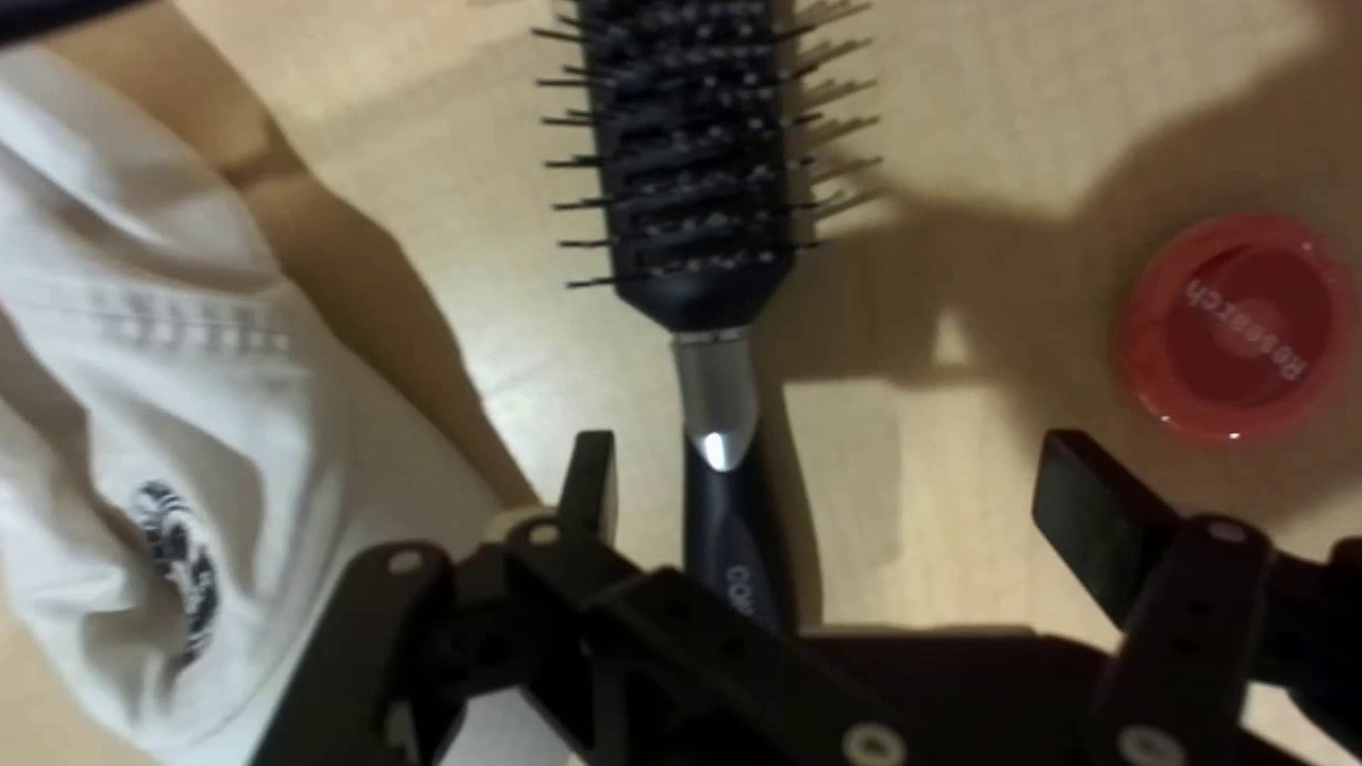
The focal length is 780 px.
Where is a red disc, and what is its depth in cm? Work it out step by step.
Location: (1234, 325)
Endpoints: (1174, 427), (1304, 228)
Apparent span = √((1304 - 1174)² + (427 - 228)²) = 238 px
True span ≈ 5.3 cm
Distance = focal length × true span / apparent span = 780 × 5.3 / 238 = 17.4 cm
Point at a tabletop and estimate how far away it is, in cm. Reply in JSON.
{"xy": [446, 192], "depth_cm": 20.0}
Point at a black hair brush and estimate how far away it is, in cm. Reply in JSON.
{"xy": [696, 182], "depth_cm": 17.1}
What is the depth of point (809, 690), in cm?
7.7
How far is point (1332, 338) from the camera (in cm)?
18.5
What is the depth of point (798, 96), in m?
0.188
